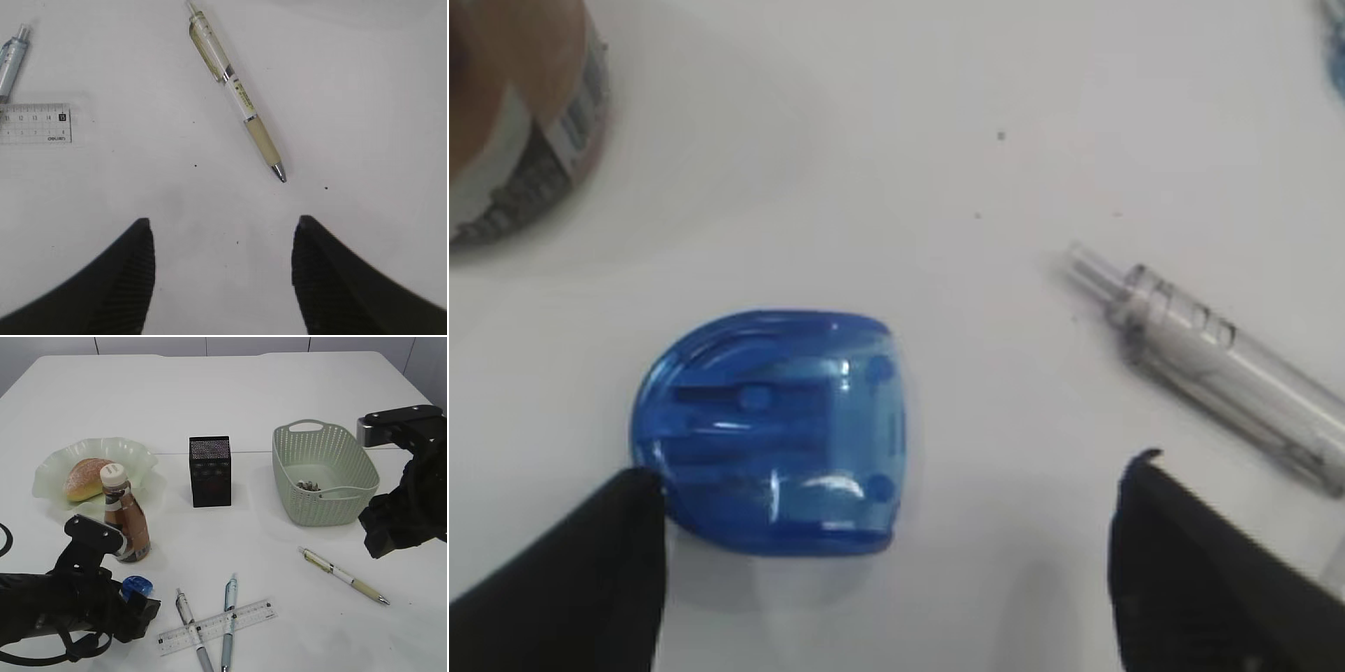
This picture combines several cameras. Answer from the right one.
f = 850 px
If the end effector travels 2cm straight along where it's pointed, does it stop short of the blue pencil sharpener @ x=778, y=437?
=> no
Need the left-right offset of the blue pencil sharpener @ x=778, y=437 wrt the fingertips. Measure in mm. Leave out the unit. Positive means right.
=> -16
